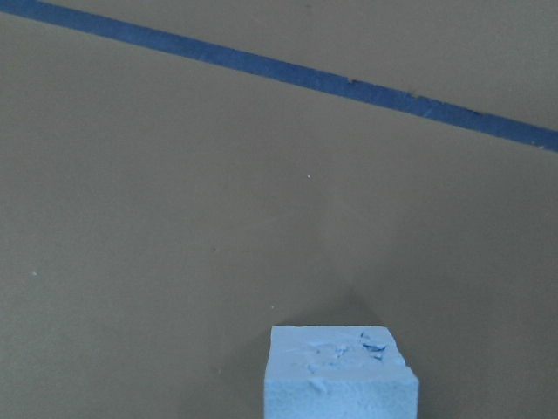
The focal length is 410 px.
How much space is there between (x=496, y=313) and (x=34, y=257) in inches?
9.81

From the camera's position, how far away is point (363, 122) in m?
0.209

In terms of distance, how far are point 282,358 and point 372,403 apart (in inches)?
1.58

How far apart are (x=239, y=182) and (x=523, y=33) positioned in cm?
16.2

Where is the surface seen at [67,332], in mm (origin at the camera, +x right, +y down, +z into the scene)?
(-116, 66, 222)

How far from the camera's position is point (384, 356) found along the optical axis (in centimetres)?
16.6

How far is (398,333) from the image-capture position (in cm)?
21.5

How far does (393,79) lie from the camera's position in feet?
0.678

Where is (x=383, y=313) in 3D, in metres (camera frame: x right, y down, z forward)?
(0.055, 0.054, 0.215)

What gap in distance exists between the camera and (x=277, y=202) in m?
0.213

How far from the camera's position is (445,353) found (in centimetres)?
21.5

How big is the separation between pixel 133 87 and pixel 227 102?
1.96 inches

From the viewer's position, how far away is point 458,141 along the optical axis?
20.7 centimetres

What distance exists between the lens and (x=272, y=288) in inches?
8.52

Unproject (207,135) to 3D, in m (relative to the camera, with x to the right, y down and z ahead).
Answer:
(-0.037, -0.040, 0.212)

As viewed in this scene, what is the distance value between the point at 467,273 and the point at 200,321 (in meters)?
0.143

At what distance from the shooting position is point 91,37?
0.693ft

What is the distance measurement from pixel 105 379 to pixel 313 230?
0.141 meters
